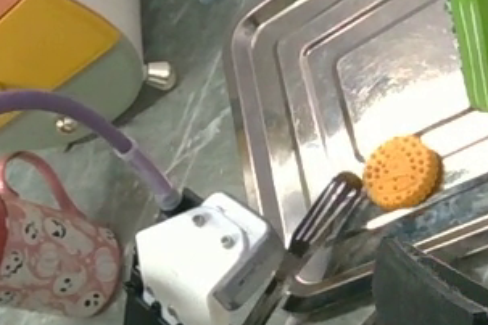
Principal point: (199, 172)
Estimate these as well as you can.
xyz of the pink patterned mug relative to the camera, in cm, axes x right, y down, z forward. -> (-11.8, 6.2, 54.4)
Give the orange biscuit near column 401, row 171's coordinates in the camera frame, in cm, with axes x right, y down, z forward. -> (12.3, 0.0, 42.6)
